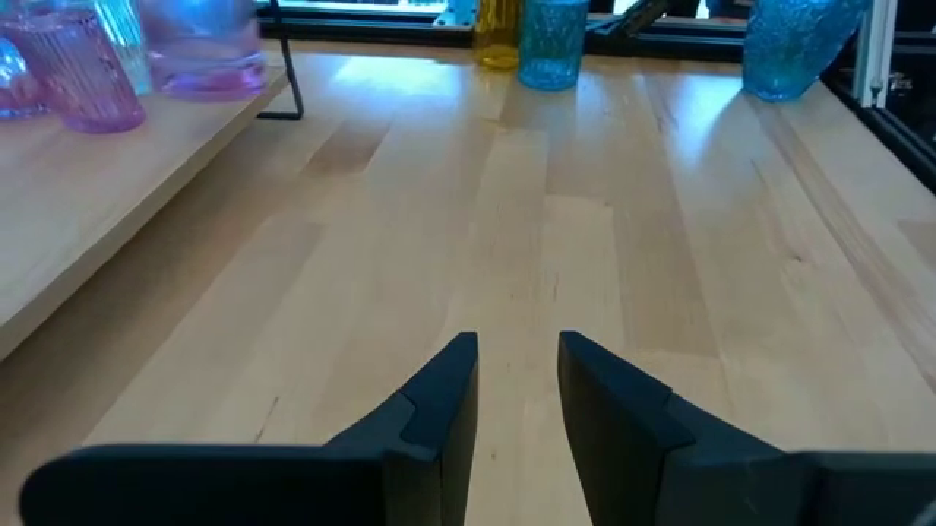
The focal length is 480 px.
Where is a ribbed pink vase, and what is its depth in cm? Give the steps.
Location: (60, 38)
Edge pixels: (43, 86), (113, 50)
Size in the image = √((113 − 43)² + (86 − 50)²) = 79 px
True size ≈ 4.9 cm
Depth = focal length × true size ÷ size in the image = 480 × 4.9 ÷ 79 = 29.8 cm
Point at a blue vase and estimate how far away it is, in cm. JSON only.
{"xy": [800, 29], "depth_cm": 41.2}
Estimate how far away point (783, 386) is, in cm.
22.3
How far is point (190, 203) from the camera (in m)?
0.33
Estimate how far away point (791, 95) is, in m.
0.45
